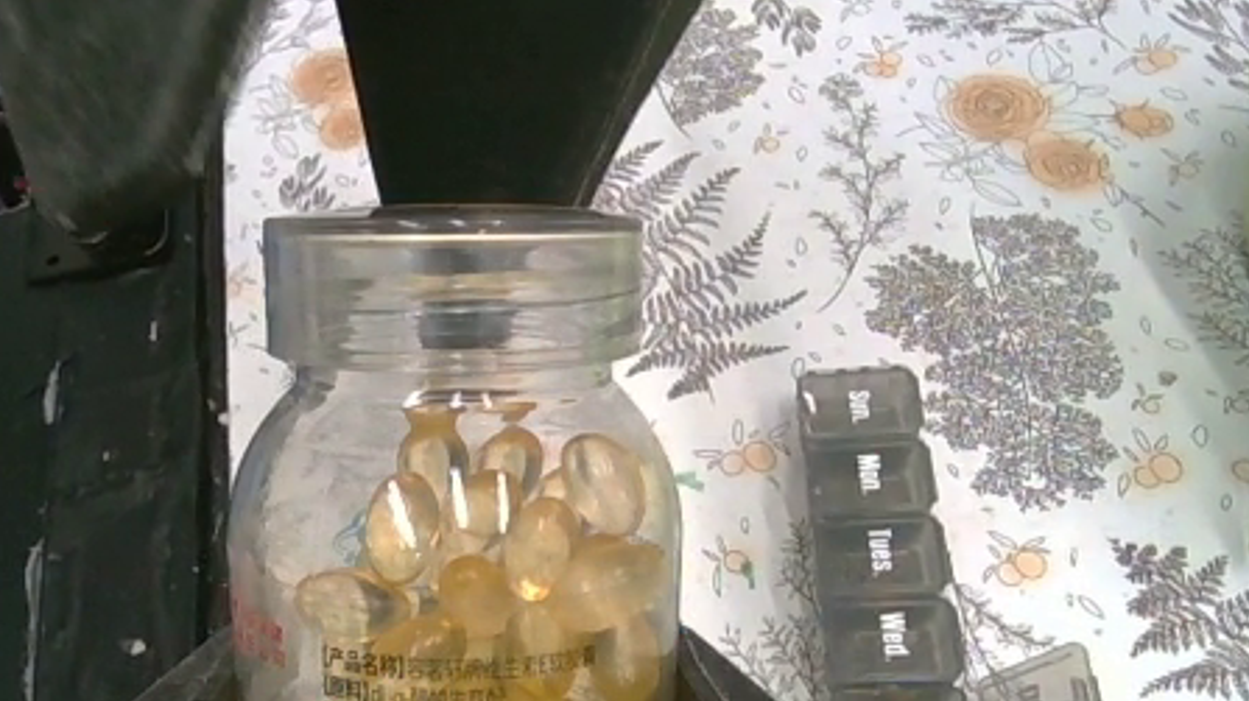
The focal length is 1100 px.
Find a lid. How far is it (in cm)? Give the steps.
Position in the image: (395, 289)
Edge pixels: (269, 287), (641, 287)
Size in the image = 641 - 269 = 372 px
Physical size ~ 3.8 cm
Depth = focal length * physical size / size in the image = 1100 * 3.8 / 372 = 11.2 cm
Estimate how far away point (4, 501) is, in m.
0.440
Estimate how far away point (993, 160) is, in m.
0.439
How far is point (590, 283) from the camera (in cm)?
10.9
